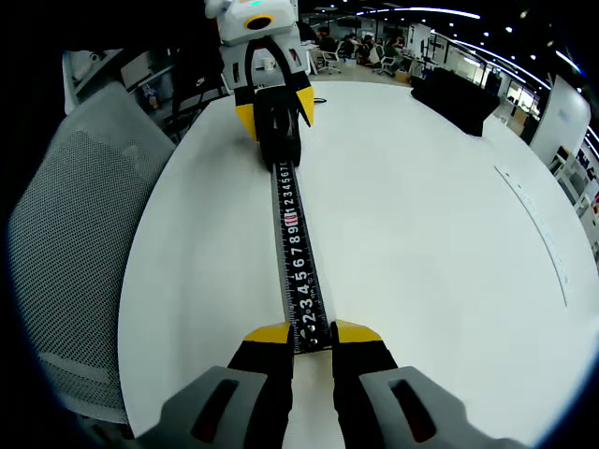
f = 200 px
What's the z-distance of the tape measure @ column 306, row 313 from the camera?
About 12.2 cm.
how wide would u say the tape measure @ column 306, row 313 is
About 2.4 cm.
